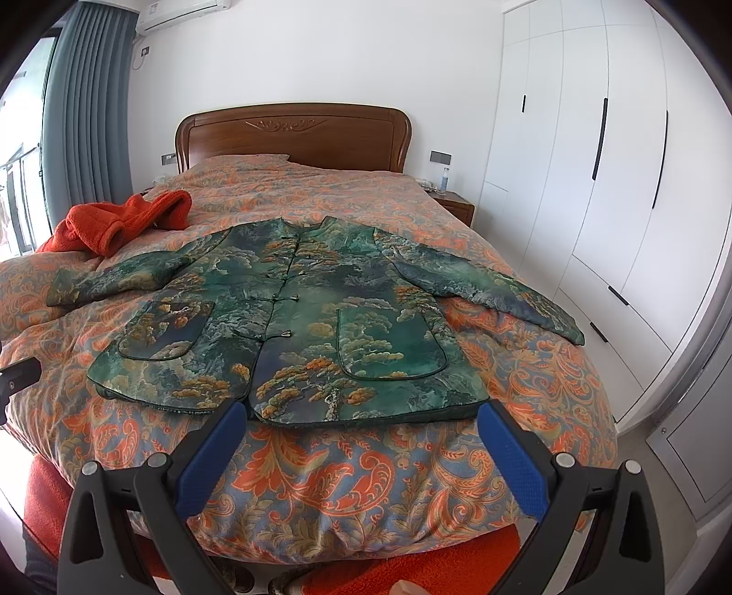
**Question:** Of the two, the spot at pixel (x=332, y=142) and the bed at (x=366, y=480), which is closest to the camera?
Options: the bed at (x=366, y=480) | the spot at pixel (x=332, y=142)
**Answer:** the bed at (x=366, y=480)

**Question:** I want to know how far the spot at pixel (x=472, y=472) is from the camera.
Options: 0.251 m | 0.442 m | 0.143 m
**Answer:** 0.251 m

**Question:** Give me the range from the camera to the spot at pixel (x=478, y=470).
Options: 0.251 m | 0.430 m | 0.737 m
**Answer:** 0.251 m

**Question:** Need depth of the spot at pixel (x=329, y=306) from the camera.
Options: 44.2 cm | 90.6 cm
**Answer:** 44.2 cm

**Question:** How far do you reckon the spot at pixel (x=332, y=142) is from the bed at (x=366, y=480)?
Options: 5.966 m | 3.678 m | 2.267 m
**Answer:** 2.267 m

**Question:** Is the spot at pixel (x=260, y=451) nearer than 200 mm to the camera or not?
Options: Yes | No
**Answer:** No

